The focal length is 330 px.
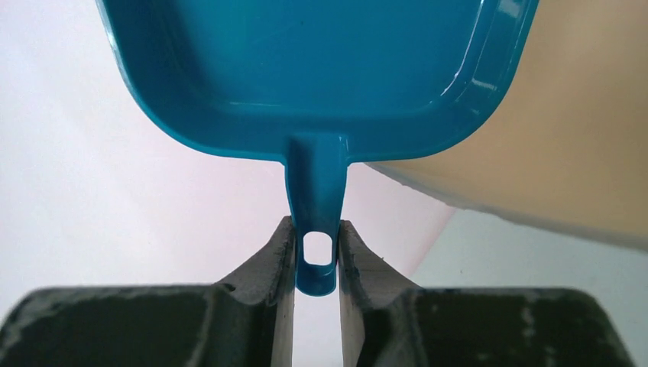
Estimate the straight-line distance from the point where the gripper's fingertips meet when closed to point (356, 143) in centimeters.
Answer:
5.0

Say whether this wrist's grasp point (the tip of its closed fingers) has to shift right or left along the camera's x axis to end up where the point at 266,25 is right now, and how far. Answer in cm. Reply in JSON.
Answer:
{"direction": "left", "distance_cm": 1.8}

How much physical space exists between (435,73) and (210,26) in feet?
0.252

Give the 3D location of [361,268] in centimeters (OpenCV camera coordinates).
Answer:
(0.9, 2.2, 8.5)

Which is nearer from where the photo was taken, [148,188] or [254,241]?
[148,188]

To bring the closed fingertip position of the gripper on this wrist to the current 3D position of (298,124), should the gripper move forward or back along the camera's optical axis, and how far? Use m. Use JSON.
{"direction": "back", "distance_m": 0.033}

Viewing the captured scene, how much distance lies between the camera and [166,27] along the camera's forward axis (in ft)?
0.348

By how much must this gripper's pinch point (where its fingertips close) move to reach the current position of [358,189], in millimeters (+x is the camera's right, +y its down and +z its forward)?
(51, -10, 348)

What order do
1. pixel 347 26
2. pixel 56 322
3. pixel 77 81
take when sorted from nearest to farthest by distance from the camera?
pixel 56 322
pixel 347 26
pixel 77 81

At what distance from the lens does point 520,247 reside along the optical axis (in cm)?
36.5

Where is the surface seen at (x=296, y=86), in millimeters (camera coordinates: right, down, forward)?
(-10, -35, 116)

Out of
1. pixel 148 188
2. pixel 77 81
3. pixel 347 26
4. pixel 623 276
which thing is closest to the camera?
pixel 347 26

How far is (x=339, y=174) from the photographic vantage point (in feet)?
0.378

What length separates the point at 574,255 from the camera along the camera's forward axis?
0.301 m

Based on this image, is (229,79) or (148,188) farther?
(148,188)

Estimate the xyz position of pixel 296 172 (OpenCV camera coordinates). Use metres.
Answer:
(-0.010, -0.004, 0.115)

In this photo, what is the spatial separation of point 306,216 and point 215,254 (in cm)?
50.0

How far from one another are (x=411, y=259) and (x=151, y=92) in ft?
1.804

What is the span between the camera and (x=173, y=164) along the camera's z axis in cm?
47.4

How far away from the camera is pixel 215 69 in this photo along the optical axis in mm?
113

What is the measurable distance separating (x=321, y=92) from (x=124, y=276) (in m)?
0.629

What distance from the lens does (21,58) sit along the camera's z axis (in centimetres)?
40.5

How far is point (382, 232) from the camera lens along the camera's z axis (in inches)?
21.56

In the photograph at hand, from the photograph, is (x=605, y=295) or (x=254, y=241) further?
(x=254, y=241)

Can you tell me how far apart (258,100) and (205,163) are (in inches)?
15.06

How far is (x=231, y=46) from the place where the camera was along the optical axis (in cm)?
11.0

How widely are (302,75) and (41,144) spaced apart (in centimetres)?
52.7
